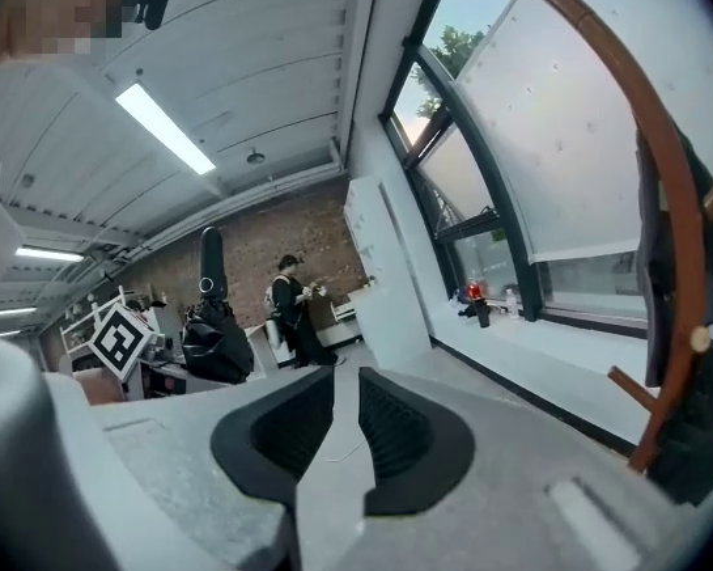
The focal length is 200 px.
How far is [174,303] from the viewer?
7.965ft

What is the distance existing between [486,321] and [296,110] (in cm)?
265.5

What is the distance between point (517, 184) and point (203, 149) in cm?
245.1

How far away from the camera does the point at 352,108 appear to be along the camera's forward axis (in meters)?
1.664

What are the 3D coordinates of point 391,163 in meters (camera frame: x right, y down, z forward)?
(0.375, -1.245, 1.806)

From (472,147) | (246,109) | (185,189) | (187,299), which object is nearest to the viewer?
(472,147)

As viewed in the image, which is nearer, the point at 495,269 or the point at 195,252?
the point at 495,269

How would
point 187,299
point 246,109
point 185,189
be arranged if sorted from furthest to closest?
point 187,299, point 185,189, point 246,109

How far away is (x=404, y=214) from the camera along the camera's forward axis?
183.2cm

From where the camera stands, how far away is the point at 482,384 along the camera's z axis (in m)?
1.236

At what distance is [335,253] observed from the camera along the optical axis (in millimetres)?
2853

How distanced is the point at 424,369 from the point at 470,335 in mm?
539

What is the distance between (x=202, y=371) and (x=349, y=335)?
269.6cm

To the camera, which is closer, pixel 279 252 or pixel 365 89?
pixel 365 89

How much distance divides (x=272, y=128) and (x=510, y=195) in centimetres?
240.6

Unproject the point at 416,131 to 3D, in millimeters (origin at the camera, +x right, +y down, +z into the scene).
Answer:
(585, -1425, 1519)

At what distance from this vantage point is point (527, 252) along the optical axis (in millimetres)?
965

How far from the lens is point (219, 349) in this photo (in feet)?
0.583

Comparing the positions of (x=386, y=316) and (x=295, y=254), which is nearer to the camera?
(x=386, y=316)

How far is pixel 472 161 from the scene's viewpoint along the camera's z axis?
3.742ft

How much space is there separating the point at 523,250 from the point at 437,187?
3.285 ft

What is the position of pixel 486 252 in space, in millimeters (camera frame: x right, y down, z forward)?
(1042, -252, 1432)

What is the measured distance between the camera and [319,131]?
7.014 feet
